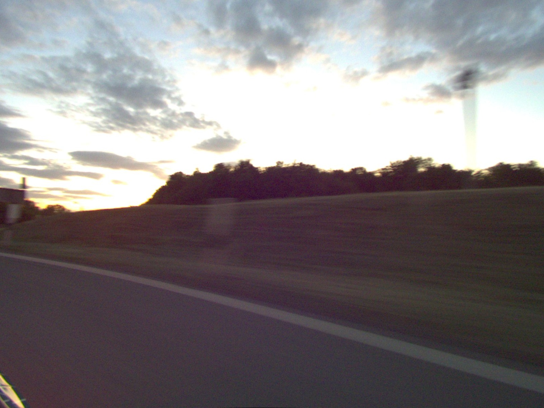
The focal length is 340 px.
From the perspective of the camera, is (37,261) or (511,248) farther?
(37,261)

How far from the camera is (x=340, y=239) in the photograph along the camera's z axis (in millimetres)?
9141

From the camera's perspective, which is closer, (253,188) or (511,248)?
(511,248)

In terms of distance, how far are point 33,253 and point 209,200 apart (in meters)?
63.5

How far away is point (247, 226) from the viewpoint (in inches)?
450

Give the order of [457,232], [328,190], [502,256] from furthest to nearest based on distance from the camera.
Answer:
[328,190]
[457,232]
[502,256]

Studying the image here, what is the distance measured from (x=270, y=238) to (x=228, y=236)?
156 centimetres

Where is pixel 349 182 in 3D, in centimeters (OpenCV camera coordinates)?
(1786, -492, 7959)

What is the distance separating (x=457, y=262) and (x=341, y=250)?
2533 mm

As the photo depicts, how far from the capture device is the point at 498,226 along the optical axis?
8.06 meters

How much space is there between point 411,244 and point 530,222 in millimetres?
2589

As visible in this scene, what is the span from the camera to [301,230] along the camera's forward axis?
1030 centimetres

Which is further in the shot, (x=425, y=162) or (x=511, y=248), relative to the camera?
(x=425, y=162)

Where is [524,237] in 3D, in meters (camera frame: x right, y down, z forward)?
(5.34, 0.69, 7.38)

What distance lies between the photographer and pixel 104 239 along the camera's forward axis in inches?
513

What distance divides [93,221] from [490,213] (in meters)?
15.2

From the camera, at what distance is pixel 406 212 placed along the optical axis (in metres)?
9.91

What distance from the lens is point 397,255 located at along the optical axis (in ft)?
25.9

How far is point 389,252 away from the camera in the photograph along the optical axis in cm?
809

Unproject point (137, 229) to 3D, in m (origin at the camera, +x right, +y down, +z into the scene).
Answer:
(-5.28, 0.97, 13.14)

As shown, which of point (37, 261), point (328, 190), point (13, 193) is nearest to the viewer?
point (37, 261)

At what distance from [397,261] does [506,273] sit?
192 cm

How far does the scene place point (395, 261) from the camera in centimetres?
755
